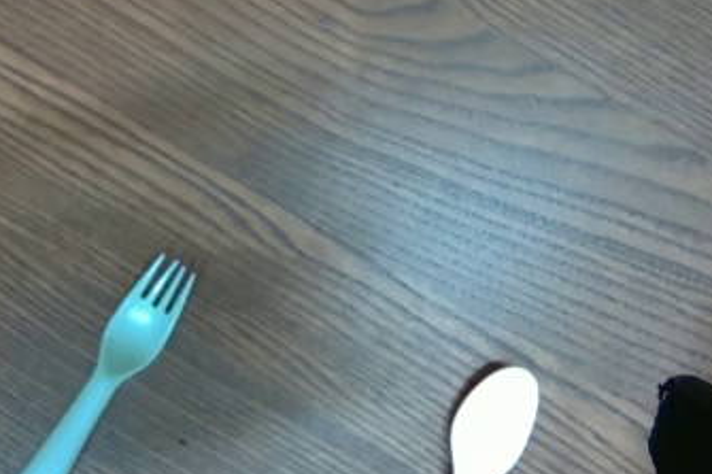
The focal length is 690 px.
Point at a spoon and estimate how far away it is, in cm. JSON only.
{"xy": [496, 415], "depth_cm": 30.5}
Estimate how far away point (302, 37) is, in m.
0.321
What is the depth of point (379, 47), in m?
0.322
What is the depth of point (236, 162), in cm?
31.3
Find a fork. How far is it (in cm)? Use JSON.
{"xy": [145, 315], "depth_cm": 29.8}
